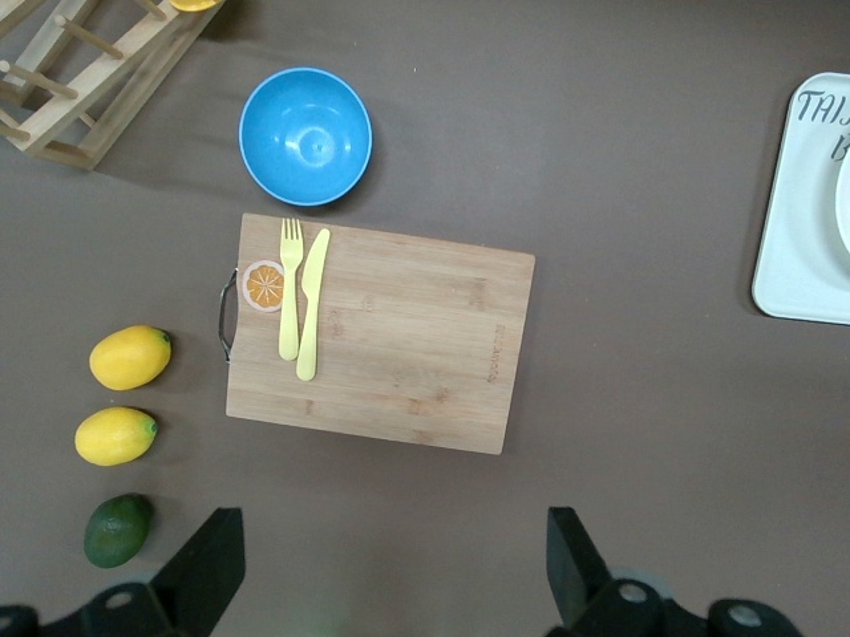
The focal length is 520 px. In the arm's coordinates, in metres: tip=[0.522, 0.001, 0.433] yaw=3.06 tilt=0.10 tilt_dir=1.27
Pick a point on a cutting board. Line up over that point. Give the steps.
Cutting board: pixel (423, 315)
Going straight down, the gripper lands at: (428, 310)
Error right in the picture ≈ -0.006 m
Error up in the picture ≈ -0.004 m
Picture right, in the arm's axes = (cos(yaw), sin(yaw)) = (cos(3.06), sin(3.06)) = (-0.997, 0.082)
Picture up, in the arm's axes = (-sin(yaw), cos(yaw)) = (-0.082, -0.997)
Move = error right × picture right + error up × picture up = -0.006 × (-0.997, 0.082) + (-0.004) × (-0.082, -0.997) = (0.006, 0.003) m
New position = tip + move = (0.522, 0.001) + (0.006, 0.003) = (0.528, 0.004) m
Length of the move = √(0.006² + 0.003²) = 0.007 m
Lined up before the move (within 0.02 m)? 0.007 < 0.02, so yes
